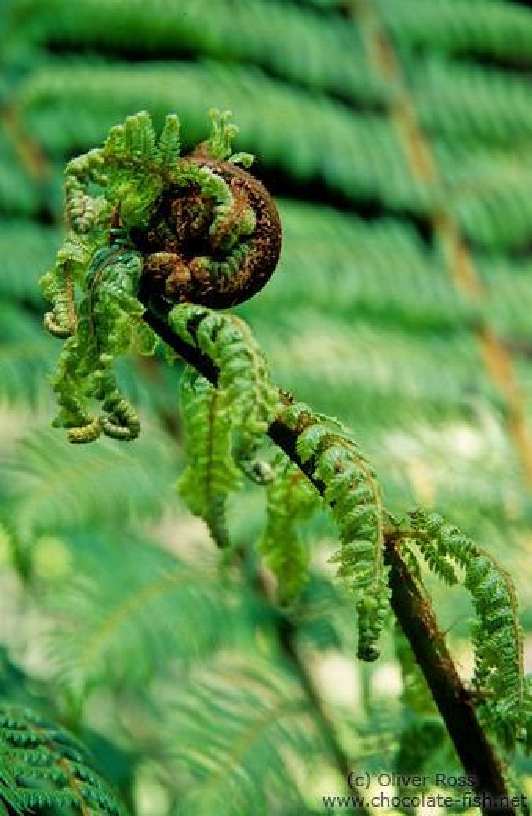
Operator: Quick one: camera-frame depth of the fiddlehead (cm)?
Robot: 38.4
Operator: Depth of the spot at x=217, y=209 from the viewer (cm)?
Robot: 37.3
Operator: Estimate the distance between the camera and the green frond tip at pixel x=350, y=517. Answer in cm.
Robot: 36.4
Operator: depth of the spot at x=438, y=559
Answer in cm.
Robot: 39.0
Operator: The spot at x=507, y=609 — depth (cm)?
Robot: 37.7
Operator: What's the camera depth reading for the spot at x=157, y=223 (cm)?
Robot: 38.6
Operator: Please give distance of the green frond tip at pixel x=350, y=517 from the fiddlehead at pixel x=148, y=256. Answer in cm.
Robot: 9.8
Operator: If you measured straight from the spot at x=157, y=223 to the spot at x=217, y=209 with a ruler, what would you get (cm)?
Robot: 2.3
